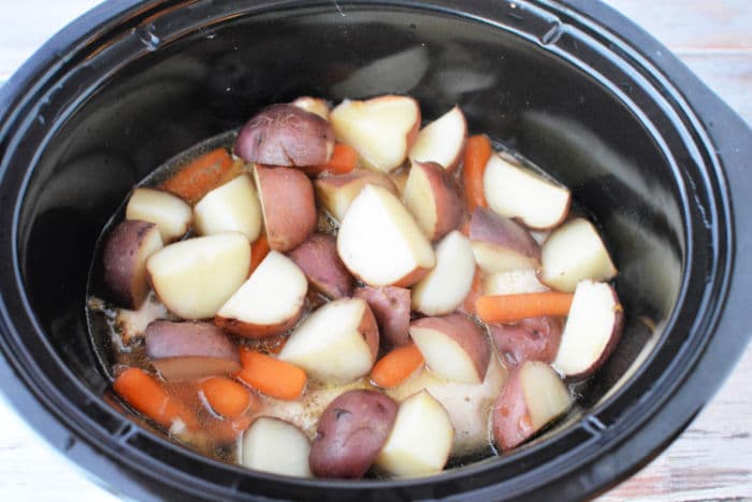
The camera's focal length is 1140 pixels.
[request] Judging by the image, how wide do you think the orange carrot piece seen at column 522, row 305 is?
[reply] Approx. 0.012 m
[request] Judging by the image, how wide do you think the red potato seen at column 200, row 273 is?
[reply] Approx. 0.036 m
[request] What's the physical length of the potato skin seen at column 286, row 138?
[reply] Approx. 0.046 m
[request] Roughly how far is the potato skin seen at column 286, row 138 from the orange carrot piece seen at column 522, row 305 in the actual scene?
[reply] Approx. 0.138 m
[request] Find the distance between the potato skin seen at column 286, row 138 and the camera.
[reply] Approx. 0.551 m
